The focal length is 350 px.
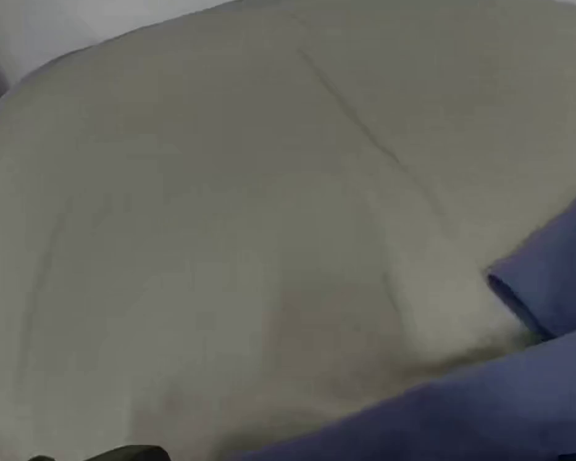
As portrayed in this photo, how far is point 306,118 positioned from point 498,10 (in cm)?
46.8

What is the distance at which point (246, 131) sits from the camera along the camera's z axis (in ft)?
0.739

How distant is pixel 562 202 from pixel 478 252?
6.5 cm

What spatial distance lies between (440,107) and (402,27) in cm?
21.6

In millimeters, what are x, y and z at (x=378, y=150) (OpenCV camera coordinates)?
(48, -45, 186)

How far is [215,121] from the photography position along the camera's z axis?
247mm

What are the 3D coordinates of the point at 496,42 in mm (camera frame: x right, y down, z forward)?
(211, -220, 308)

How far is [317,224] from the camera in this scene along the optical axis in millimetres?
156

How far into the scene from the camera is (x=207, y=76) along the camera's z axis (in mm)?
322

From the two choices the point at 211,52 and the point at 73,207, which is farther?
the point at 211,52

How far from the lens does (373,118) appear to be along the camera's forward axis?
0.691 ft

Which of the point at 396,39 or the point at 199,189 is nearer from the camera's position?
the point at 199,189

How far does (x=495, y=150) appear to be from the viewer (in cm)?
17.3

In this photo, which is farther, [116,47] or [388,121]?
[116,47]

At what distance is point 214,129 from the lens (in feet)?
0.778

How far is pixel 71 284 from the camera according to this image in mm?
169

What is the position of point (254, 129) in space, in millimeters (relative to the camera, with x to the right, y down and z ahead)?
(-23, -66, 226)

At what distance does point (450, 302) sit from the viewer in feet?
0.383

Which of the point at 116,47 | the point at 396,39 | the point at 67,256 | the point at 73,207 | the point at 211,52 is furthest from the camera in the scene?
the point at 116,47

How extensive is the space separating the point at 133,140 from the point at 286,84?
4.94 inches

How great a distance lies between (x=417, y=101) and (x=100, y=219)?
21.4 centimetres

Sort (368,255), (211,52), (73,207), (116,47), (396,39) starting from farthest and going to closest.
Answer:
(116,47)
(211,52)
(396,39)
(73,207)
(368,255)

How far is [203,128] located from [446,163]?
6.40 inches
